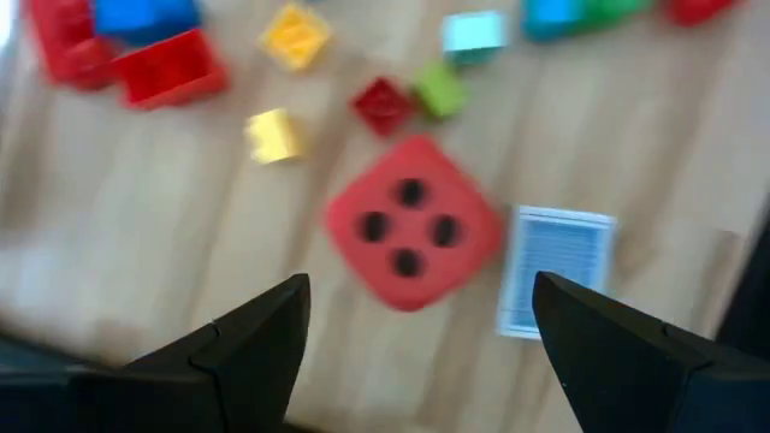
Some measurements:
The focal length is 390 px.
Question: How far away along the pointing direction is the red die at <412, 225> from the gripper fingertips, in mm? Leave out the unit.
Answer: 95

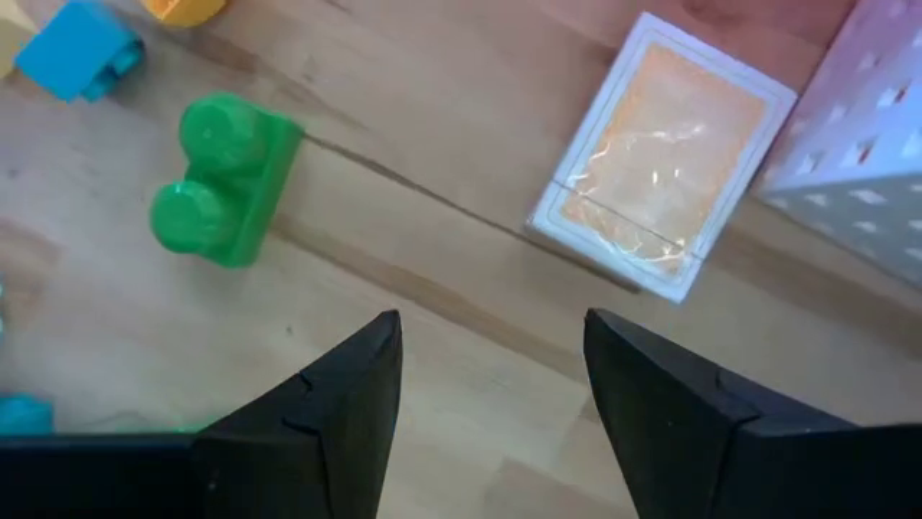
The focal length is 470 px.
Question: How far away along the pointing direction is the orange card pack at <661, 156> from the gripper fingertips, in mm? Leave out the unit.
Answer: 81

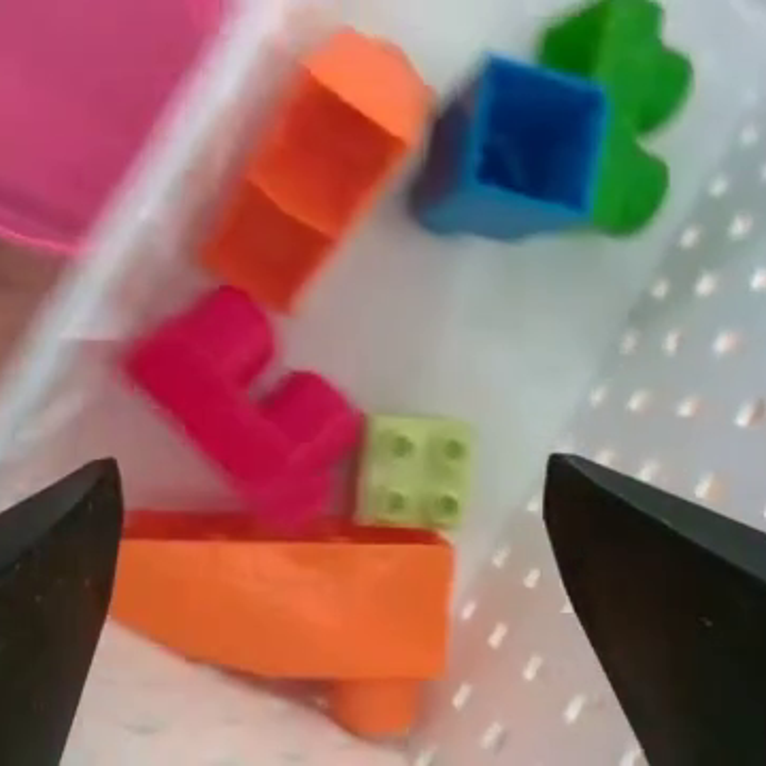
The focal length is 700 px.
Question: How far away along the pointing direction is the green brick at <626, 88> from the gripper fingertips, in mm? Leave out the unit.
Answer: 108

